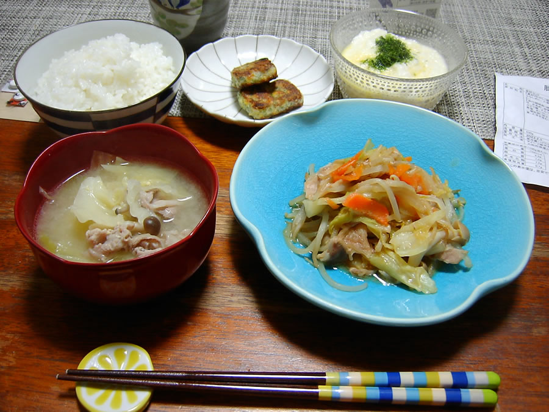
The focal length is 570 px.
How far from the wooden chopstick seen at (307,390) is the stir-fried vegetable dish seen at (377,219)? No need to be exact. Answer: 11 cm
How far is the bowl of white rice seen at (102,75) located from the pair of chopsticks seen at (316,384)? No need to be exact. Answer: 26 cm
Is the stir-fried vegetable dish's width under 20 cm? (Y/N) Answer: Y
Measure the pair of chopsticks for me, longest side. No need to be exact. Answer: 23 cm
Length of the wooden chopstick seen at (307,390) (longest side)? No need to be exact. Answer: 23 cm
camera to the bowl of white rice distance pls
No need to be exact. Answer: 41 cm
